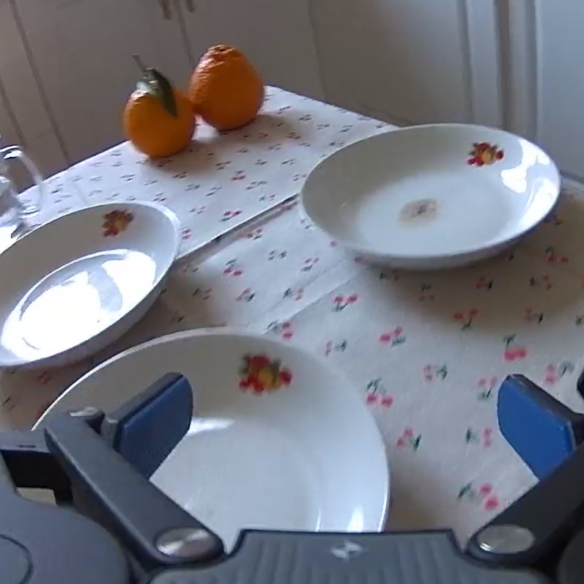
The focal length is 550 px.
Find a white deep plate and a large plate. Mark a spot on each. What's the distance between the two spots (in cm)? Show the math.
White deep plate: pixel (439, 194), depth ≈ 41.5 cm
Large plate: pixel (80, 277), depth ≈ 39.6 cm
Difference in the image plane ≈ 28.8 cm
Depth difference = 41.5 − 39.6 = 1.9 cm
Distance = √(difference in the image plane² + depth difference²) = √(28.8² + 1.9²) = 28.9 cm
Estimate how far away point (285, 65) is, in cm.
145.8
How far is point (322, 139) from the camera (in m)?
0.53
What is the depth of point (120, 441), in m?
0.10
